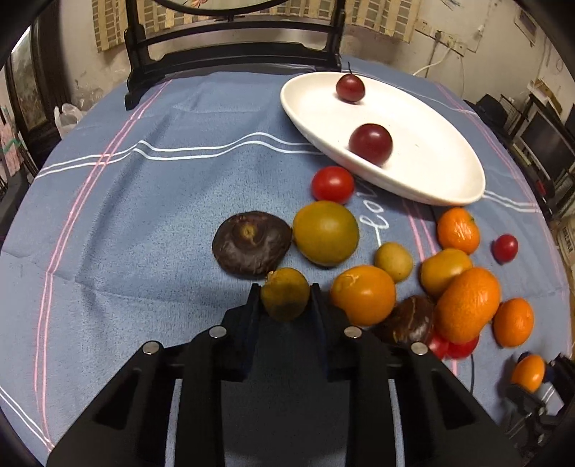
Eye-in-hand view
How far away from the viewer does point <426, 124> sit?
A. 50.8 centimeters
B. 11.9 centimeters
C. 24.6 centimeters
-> C
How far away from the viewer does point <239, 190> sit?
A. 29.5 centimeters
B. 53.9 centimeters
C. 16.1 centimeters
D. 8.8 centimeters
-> C
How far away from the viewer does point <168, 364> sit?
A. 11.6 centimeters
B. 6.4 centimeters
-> B
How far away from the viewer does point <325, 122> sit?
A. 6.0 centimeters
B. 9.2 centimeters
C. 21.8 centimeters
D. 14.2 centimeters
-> C
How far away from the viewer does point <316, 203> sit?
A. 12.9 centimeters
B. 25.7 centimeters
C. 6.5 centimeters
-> A
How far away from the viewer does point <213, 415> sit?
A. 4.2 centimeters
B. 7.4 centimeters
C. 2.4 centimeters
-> A
